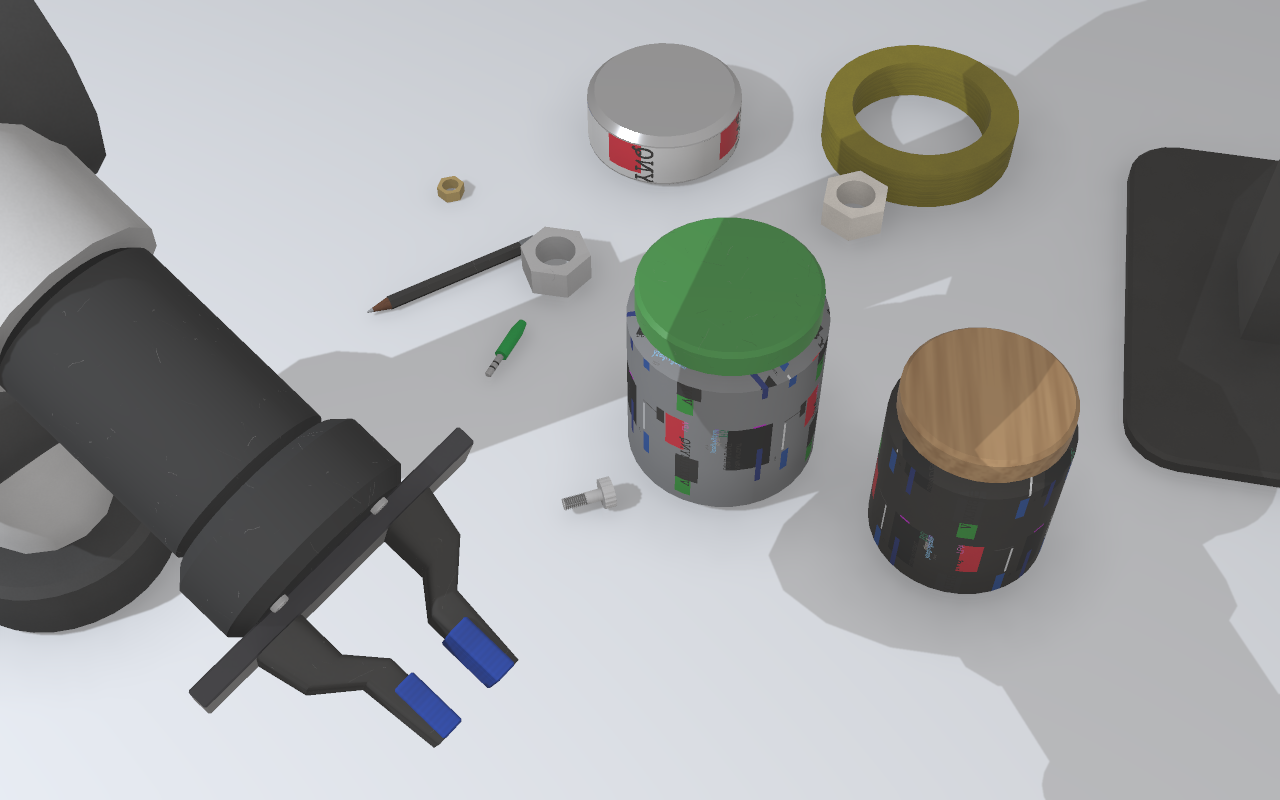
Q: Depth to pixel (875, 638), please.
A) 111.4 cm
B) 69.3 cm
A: B
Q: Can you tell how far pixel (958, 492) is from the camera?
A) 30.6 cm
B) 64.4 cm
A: B
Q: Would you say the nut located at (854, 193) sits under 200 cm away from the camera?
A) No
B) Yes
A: B
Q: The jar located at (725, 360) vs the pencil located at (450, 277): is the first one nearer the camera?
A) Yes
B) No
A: A
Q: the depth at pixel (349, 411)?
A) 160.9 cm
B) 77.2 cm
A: B
